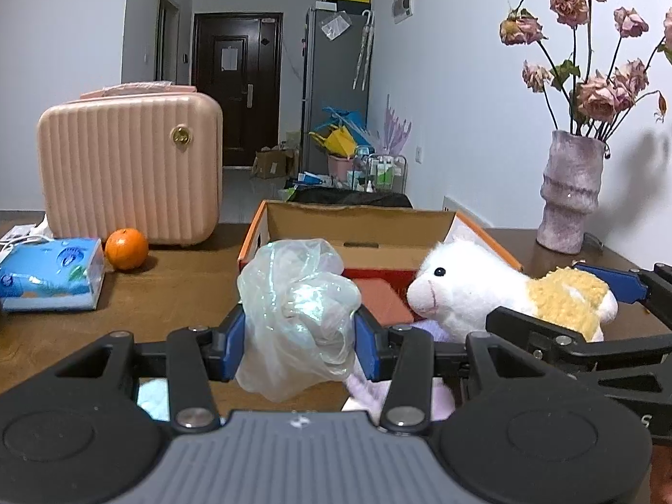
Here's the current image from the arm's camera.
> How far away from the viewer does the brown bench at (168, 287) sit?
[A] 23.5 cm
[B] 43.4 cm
B
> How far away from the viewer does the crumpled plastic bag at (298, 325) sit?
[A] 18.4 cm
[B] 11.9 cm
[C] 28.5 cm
B
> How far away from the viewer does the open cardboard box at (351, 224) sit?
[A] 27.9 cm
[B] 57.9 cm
B
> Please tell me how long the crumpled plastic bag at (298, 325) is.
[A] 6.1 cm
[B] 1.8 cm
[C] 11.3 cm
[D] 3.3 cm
A
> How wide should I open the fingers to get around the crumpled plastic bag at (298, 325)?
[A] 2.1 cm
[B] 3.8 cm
B
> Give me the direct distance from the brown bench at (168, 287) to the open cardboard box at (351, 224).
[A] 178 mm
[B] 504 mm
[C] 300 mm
C
